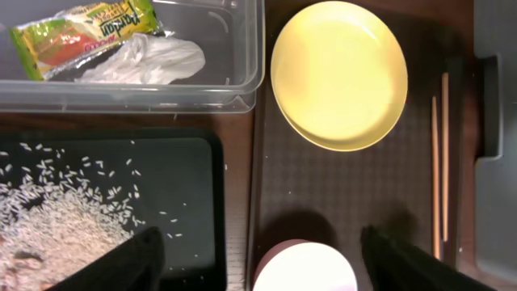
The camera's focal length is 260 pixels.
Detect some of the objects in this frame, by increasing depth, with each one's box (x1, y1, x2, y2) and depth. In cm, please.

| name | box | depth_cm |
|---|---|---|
| white plastic bag | [75, 33, 205, 84] | 25.7 |
| white bowl | [254, 239, 357, 291] | 27.8 |
| black tray | [0, 129, 226, 290] | 29.6 |
| clear plastic container | [0, 0, 264, 113] | 31.0 |
| brown placemat | [248, 6, 462, 290] | 32.8 |
| yellow plate | [271, 2, 407, 151] | 33.9 |
| wooden chopstick | [431, 96, 441, 259] | 37.0 |
| wooden chopstick | [442, 73, 449, 242] | 37.4 |

